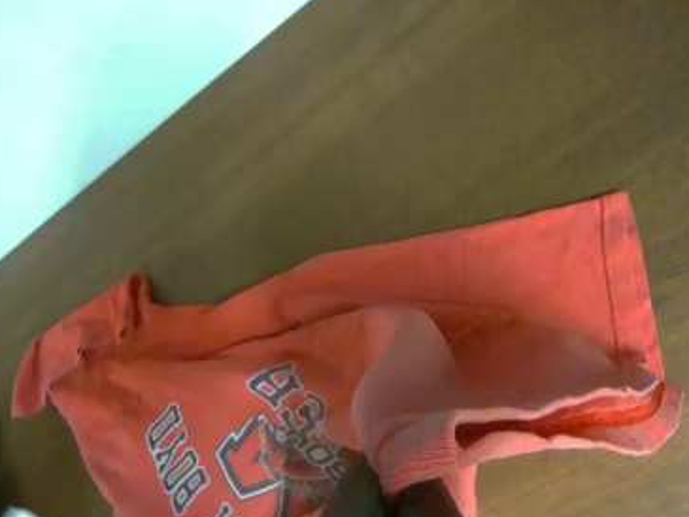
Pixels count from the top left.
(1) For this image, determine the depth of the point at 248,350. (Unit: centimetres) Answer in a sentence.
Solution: That's 54.2 centimetres.
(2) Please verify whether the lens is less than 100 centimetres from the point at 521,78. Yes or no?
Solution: Yes.
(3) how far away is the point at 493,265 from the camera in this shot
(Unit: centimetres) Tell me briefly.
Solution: Around 46.6 centimetres.
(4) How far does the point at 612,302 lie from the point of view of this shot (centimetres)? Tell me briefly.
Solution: Close to 42.5 centimetres.
